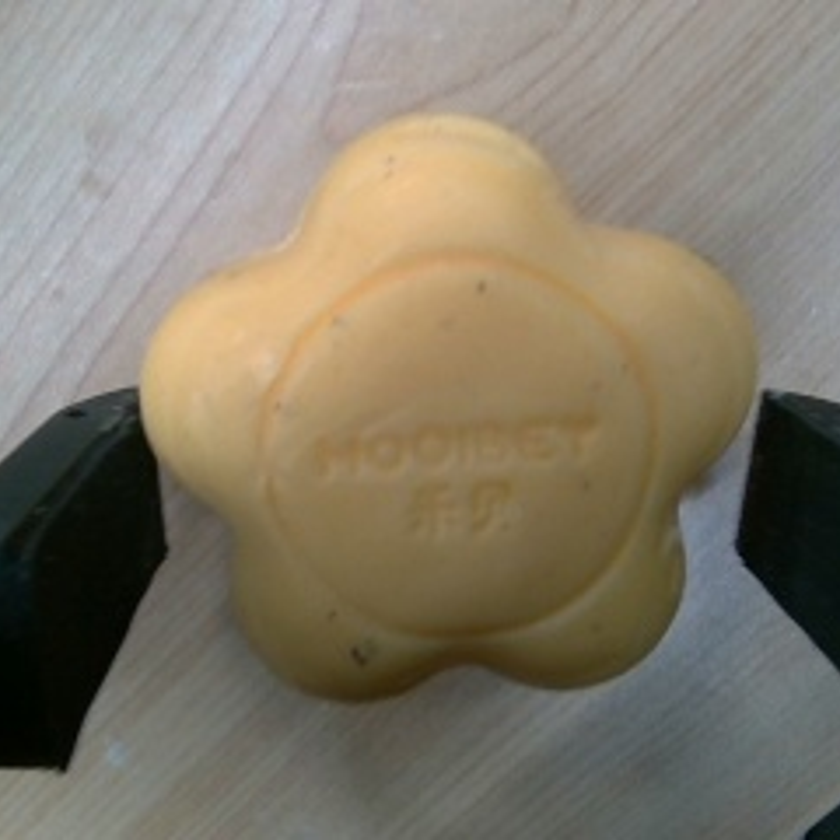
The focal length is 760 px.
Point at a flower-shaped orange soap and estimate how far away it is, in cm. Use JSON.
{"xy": [449, 390], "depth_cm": 6.4}
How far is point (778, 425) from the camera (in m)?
0.085
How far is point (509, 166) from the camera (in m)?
0.066
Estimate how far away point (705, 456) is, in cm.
7.1
